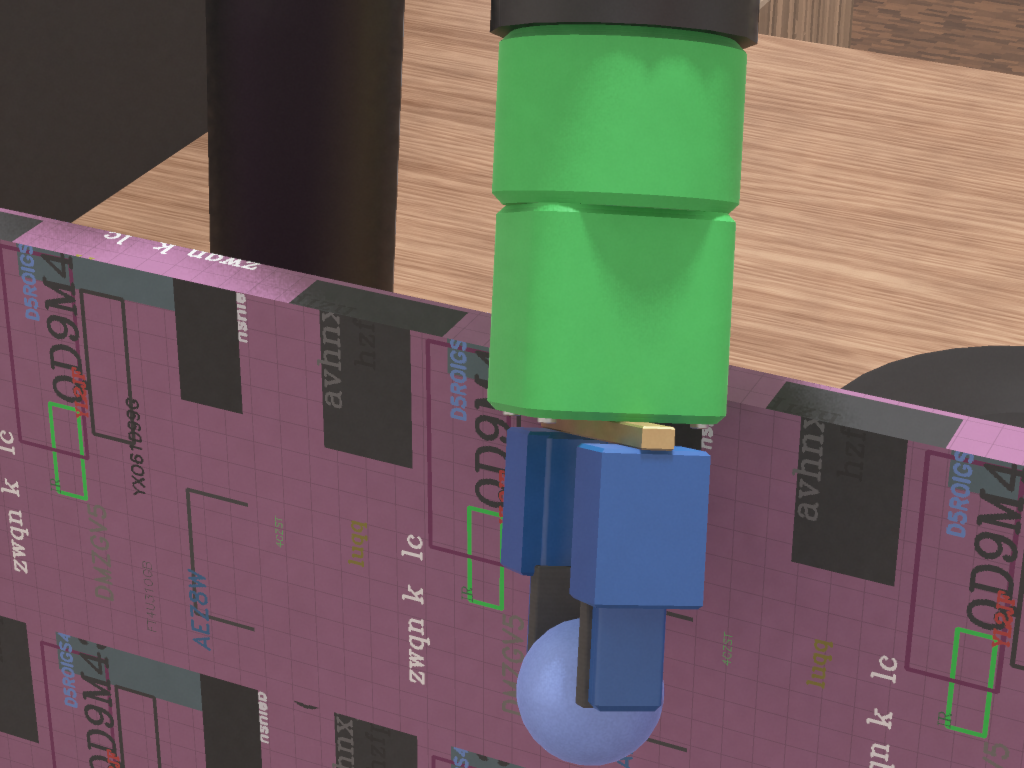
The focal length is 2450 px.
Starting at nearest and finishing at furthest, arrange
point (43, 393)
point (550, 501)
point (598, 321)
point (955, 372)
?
1. point (598, 321)
2. point (550, 501)
3. point (43, 393)
4. point (955, 372)

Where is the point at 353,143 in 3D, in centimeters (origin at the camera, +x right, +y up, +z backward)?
(-5.7, 8.6, -87.7)

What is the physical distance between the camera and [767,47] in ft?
6.117

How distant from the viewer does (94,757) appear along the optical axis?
864 millimetres

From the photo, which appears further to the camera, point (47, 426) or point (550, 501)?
point (47, 426)

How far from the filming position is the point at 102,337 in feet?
2.544

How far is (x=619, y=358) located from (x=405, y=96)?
1.164 m

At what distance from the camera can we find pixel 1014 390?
1368 mm

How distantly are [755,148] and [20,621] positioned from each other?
941mm

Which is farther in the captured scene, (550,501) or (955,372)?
(955,372)

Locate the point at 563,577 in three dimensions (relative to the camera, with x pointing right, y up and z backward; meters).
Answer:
(0.014, -0.054, -0.680)

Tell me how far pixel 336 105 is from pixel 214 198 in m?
0.075

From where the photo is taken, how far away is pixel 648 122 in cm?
62.5

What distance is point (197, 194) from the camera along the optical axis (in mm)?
1620

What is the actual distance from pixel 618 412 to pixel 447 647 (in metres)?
0.164

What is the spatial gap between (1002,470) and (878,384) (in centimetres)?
70.5

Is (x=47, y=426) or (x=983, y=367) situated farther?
(x=983, y=367)

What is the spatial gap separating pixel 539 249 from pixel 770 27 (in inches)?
98.91

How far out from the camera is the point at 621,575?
616 millimetres

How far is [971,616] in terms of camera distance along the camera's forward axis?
68.2cm

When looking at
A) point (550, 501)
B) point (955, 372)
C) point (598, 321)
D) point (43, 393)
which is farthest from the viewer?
point (955, 372)

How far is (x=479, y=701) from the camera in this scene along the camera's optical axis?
77.4cm

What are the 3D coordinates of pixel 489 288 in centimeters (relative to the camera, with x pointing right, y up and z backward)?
(-1.4, 5.8, -149.8)
